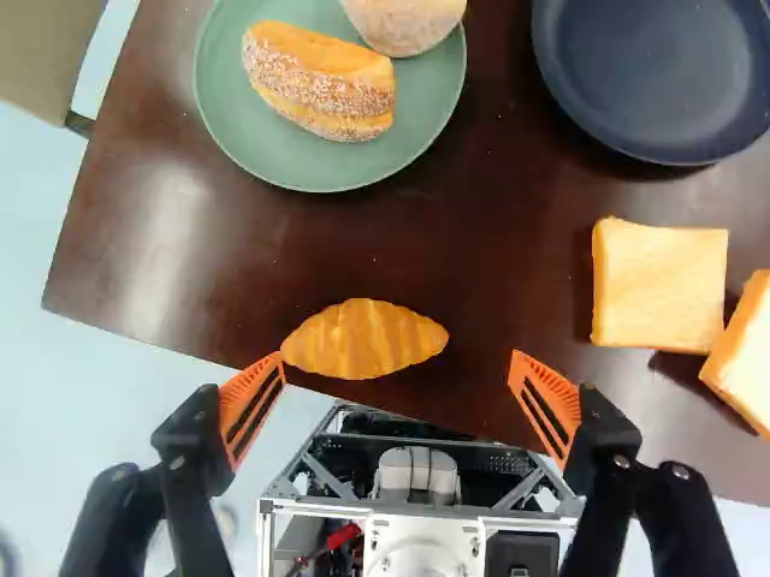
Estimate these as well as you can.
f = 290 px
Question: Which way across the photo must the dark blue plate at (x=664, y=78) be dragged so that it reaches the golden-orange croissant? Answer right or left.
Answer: left

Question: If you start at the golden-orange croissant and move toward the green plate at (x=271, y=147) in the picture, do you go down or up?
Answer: up

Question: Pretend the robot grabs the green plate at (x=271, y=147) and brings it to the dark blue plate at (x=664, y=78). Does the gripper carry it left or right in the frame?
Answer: right

